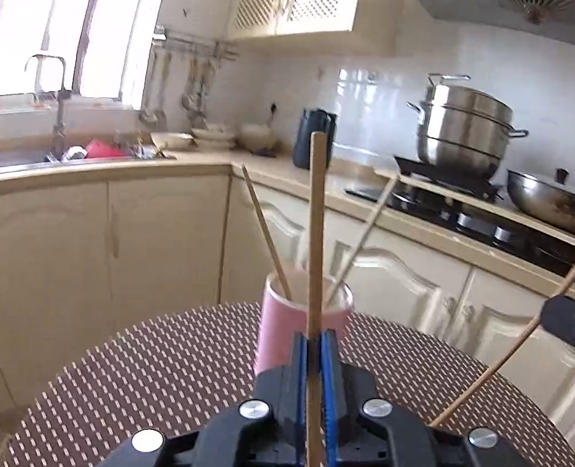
* **Euclidean the dotted table at (x=151, y=384)–the surface at (x=122, y=65) (feet):** 4.9
* **depth order the surface at (x=434, y=71) vs the dotted table at (x=151, y=384) - farther:** surface at (x=434, y=71)
* **far object the surface at (x=457, y=45) vs the surface at (x=383, y=90):** surface at (x=383, y=90)
* **farther from viewpoint the surface at (x=376, y=54) vs the surface at (x=421, y=155):** surface at (x=376, y=54)
* **sensor-to-surface at (x=122, y=65) distance (feet):** 4.3
